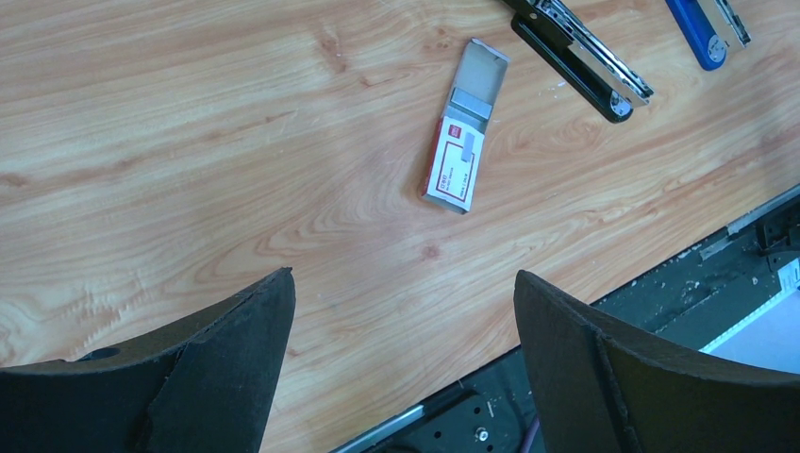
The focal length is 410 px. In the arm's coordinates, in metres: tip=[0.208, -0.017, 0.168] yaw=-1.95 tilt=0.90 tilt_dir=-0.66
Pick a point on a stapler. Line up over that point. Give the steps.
Stapler: at (545, 24)
Spot straight below the gripper: (330, 244)
Error right in the image ≈ 0.171 m
Error up in the image ≈ 0.181 m
Image right, in the arm's axes = (cos(yaw), sin(yaw)) = (cos(-1.95), sin(-1.95)) = (-0.370, -0.929)
Image up, in the arm's axes = (-sin(yaw), cos(yaw)) = (0.929, -0.370)
Move = error right · image right + error up · image up = 0.171 · (-0.370, -0.929) + 0.181 · (0.929, -0.370) = (0.105, -0.226) m
New position = tip + move = (0.208, -0.017) + (0.105, -0.226) = (0.313, -0.243) m
Distance to move = √(0.105² + (-0.226)²) = 0.249 m
Lined up before moving (within 0.02 m)? 0.249 ≥ 0.02, so no
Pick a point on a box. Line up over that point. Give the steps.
Box: at (448, 186)
Spot straight below the gripper: (330, 244)
Error right in the image ≈ 0.085 m
Error up in the image ≈ 0.044 m
Image right, in the arm's axes = (cos(yaw), sin(yaw)) = (cos(-1.95), sin(-1.95)) = (-0.370, -0.929)
Image up, in the arm's axes = (-sin(yaw), cos(yaw)) = (0.929, -0.370)
Move = error right · image right + error up · image up = 0.085 · (-0.370, -0.929) + 0.044 · (0.929, -0.370) = (0.009, -0.095) m
New position = tip + move = (0.208, -0.017) + (0.009, -0.095) = (0.217, -0.112) m
Distance to move = √(0.009² + (-0.095)²) = 0.095 m
Lined up before moving (within 0.02 m)? 0.095 ≥ 0.02, so no
